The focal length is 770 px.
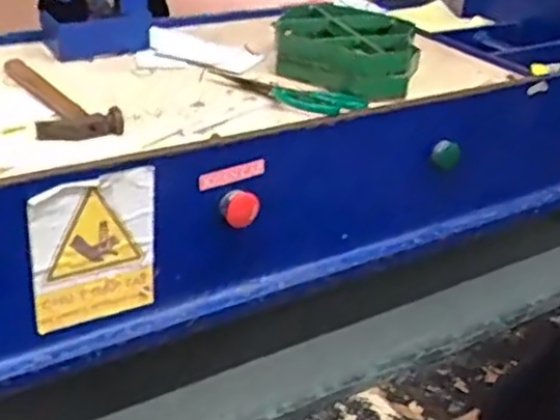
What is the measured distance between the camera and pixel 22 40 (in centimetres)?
107.2

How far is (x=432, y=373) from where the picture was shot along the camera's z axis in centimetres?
103.5

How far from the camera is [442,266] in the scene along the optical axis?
112.7 cm

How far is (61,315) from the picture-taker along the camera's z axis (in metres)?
0.808

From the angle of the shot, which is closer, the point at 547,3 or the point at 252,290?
the point at 252,290

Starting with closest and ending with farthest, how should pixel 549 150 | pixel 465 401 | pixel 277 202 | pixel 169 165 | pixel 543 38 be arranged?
pixel 169 165, pixel 277 202, pixel 465 401, pixel 549 150, pixel 543 38

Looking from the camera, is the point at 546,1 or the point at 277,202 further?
the point at 546,1

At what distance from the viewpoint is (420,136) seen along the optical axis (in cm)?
104.7

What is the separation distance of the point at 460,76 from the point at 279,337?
445 mm

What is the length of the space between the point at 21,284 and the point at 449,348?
1.922 ft

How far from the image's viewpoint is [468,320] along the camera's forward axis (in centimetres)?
111.0

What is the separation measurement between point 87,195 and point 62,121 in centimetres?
10.8

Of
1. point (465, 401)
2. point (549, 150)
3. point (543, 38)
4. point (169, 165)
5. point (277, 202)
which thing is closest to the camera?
point (169, 165)

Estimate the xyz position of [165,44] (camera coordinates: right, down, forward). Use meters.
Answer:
(-0.163, -0.236, 1.109)

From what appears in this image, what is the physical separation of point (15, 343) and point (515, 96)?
741mm

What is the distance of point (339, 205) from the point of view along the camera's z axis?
0.988 meters

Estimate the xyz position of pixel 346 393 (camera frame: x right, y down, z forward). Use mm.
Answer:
(84, 231, 970)

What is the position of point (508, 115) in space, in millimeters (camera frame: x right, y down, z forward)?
(332, -137, 1120)

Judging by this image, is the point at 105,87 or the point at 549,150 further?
the point at 549,150

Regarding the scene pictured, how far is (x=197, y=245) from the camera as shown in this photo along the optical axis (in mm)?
872

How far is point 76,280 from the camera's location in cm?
80.2

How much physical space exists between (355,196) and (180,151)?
0.284 m

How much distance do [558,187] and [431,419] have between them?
506 millimetres
